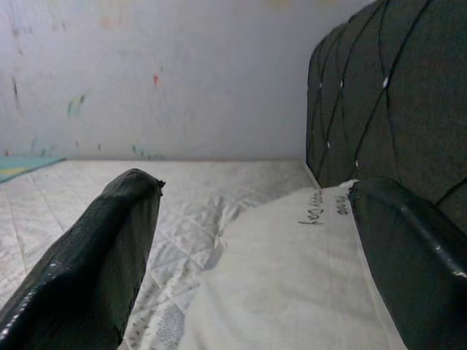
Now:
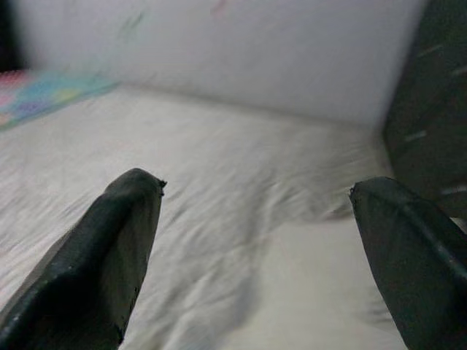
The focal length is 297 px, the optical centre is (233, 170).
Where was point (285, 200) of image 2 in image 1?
[235, 216]
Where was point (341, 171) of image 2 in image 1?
[278, 190]
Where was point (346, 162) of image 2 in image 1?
[282, 184]
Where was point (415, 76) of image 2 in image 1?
[316, 109]
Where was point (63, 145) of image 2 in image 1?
[15, 209]
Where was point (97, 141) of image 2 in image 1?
[51, 201]
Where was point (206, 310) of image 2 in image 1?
[178, 299]
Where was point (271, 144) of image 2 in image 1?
[216, 181]
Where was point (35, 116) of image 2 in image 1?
out of view
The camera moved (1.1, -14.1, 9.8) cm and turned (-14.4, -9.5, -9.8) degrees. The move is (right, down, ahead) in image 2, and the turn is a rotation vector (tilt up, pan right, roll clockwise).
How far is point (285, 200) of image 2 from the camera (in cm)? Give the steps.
Match in image 1: (235, 216)
Lens distortion: small
With the camera's turn undone = (235, 216) rotated by (14.4, 9.5, 9.8) degrees = (283, 145)
Disparity in y = 145 - 200 = -55 px
Pixels from centre = 145 - 170 = -25 px
Depth = (focal length × move down - pixels from centre × move ahead) / disparity = (297 × (-14.1) - (-25) × 9.8) / (-55) = (-4187.7 - (-245)) / (-55) = -3942.7 / (-55) = 71.7 cm
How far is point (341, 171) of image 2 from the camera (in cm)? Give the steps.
Match in image 1: (278, 190)
Lens distortion: small
With the camera's turn undone = (278, 190) rotated by (14.4, 9.5, 9.8) degrees = (333, 126)
Disparity in y = 126 - 171 = -45 px
Pixels from centre = 126 - 170 = -44 px
Depth = (focal length × move down - pixels from centre × move ahead) / disparity = (297 × (-14.1) - (-44) × 9.8) / (-45) = (-4187.7 - (-431.2)) / (-45) = -3756.5 / (-45) = 83.5 cm
